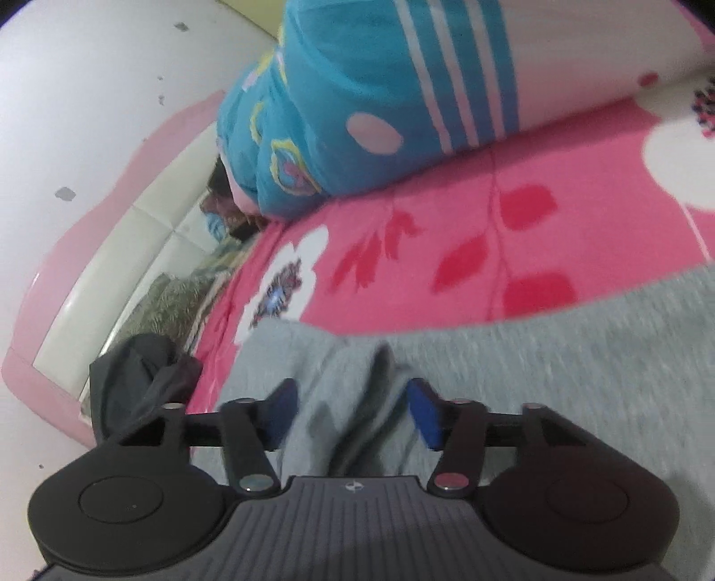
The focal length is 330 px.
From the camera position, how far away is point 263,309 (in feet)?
1.74

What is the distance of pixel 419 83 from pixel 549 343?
222 millimetres

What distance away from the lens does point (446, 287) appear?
241 millimetres

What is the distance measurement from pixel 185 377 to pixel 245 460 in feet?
2.00

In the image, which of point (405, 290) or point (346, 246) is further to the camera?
point (346, 246)

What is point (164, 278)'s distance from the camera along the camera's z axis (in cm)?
89.5

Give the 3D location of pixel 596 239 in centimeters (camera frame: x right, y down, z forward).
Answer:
(14.7, -4.2, 16.1)

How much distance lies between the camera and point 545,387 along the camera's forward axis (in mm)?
123

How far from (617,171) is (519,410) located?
0.18 m

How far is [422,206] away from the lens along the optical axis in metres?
0.33

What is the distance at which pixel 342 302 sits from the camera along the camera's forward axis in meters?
0.35

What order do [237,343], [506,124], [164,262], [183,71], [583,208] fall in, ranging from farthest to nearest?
[183,71]
[164,262]
[237,343]
[506,124]
[583,208]

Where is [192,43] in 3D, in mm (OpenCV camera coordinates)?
(-916, -1490, 1261)

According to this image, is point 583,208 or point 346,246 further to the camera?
point 346,246

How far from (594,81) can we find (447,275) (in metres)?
0.20

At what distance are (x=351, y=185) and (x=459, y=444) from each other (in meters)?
0.42

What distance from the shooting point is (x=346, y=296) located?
1.146 feet

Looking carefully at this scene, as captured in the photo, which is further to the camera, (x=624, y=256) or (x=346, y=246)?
(x=346, y=246)

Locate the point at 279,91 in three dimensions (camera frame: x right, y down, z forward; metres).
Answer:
(-0.115, -0.332, 0.425)

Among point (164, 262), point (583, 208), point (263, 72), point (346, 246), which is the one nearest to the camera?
point (583, 208)

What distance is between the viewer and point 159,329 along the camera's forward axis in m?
0.70

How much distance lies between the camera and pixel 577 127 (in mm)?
205

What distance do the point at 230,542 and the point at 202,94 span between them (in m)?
1.77
